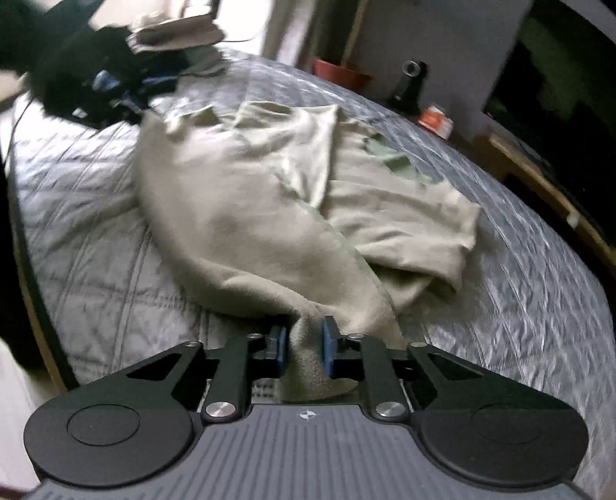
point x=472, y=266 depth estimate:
26 cm
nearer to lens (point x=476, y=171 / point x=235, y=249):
point x=235, y=249
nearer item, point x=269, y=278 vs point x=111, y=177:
point x=269, y=278
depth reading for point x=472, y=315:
22 cm
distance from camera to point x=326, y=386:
13 cm
